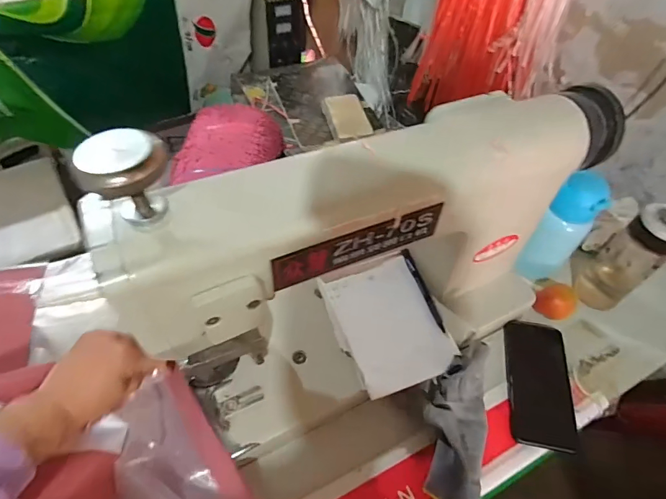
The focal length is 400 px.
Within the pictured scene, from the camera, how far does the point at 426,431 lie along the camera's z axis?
46.9 cm

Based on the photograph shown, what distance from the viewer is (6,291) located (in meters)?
0.518

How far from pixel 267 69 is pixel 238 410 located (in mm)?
1400

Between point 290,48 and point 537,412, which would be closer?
point 537,412

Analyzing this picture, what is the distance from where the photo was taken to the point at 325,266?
34.6 cm

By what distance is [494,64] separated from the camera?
33.42 inches

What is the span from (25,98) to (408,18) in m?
1.240

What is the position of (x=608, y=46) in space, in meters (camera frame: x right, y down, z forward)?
(0.537, -0.395, 0.772)

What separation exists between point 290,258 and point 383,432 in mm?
275

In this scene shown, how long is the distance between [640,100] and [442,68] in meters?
0.399

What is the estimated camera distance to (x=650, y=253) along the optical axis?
0.521 metres

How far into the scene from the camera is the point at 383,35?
1.292 m

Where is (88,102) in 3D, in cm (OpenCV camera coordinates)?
(-86.1, -51.7, 145.8)

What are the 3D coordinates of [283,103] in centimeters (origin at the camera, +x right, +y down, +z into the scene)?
(-17.0, -50.4, 140.9)

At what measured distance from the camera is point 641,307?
0.607 meters

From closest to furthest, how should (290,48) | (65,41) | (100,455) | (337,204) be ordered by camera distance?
(337,204) → (100,455) → (65,41) → (290,48)

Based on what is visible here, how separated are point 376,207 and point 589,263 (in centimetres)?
45.6

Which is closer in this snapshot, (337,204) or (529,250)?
(337,204)

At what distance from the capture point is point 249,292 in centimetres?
31.4

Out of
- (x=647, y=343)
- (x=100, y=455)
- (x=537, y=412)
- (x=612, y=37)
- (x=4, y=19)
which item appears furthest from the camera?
(x=4, y=19)

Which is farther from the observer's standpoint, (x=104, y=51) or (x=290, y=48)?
(x=290, y=48)

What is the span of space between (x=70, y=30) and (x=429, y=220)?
54.11 inches

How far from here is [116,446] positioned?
0.406 meters
